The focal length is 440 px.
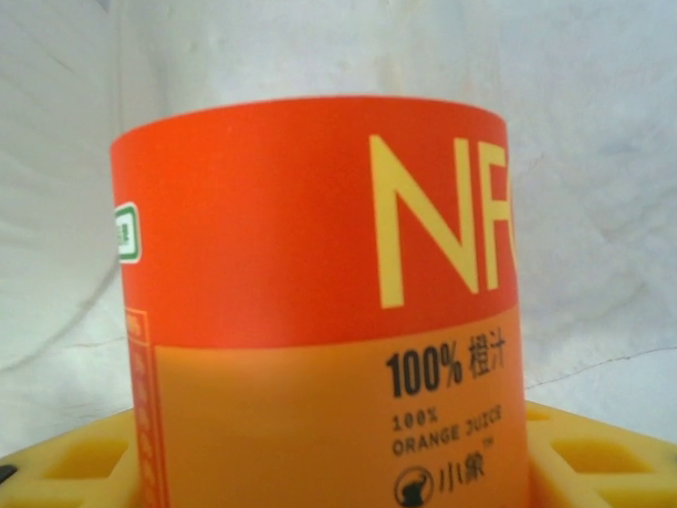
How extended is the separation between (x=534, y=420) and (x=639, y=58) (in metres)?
0.16

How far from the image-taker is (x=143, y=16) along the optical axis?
0.23 metres

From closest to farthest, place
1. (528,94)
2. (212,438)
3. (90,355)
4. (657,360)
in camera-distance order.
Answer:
1. (212,438)
2. (657,360)
3. (528,94)
4. (90,355)

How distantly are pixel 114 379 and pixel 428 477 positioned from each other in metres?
0.18

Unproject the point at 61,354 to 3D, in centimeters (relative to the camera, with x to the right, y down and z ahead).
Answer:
(-13.0, 4.7, 20.2)

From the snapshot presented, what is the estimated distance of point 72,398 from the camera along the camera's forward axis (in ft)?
0.65

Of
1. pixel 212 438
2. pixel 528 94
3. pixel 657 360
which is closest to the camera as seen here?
pixel 212 438

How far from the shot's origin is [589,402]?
0.15 meters

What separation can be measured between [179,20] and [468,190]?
222mm

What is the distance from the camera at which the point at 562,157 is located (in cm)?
16.7

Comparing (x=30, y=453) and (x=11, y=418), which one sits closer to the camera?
(x=30, y=453)

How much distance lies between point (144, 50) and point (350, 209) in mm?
222

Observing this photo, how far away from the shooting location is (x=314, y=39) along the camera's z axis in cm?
20.1

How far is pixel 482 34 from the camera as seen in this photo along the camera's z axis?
183 mm

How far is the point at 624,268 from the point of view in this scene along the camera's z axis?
156mm

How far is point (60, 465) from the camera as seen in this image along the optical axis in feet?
0.21

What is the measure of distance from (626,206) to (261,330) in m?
0.16

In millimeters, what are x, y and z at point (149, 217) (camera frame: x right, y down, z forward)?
(-23, -4, 53)

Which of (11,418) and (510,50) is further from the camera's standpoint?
(11,418)

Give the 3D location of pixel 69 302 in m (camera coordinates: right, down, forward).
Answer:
(-0.119, 0.021, 0.190)

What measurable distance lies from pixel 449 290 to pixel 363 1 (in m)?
0.19

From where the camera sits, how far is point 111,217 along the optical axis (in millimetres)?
187
